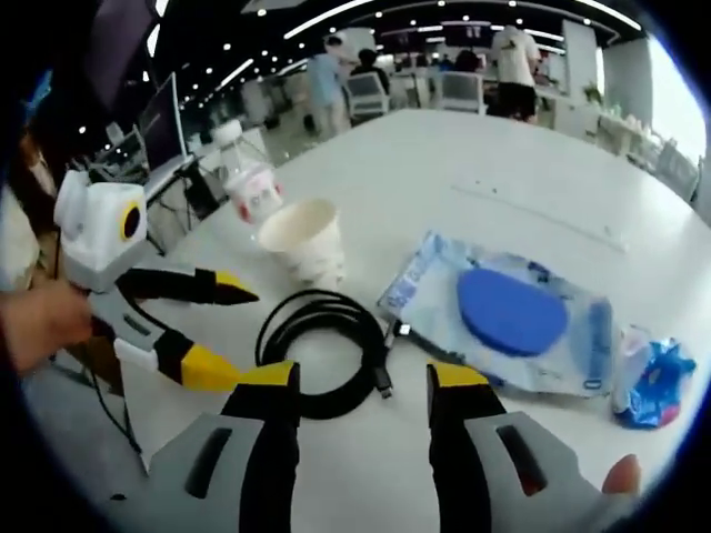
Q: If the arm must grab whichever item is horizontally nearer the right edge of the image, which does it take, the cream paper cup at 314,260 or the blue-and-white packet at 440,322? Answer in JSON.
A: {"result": "the blue-and-white packet"}
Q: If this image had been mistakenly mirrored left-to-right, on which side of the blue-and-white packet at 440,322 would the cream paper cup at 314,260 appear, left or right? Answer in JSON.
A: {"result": "right"}
